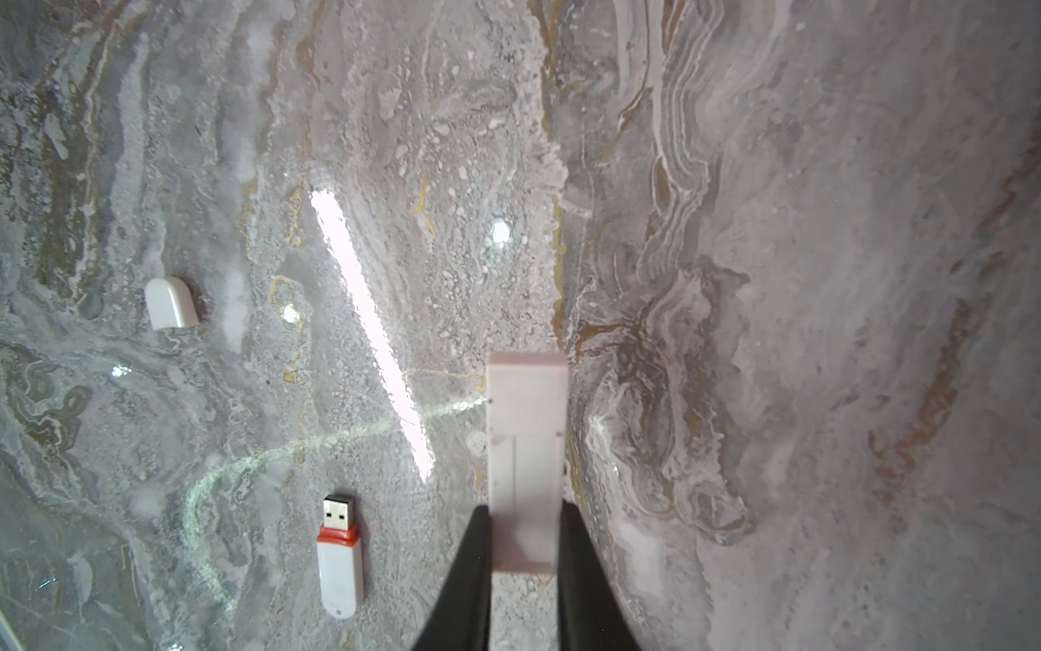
The usb drive at (338, 534) is roughly 19 mm across.
Going straight from the white block at (526, 376) to the usb drive at (338, 534) covers 129 mm.
From the camera's viewpoint, the farther of the usb drive at (338, 534) and the white block at (526, 376) is the usb drive.
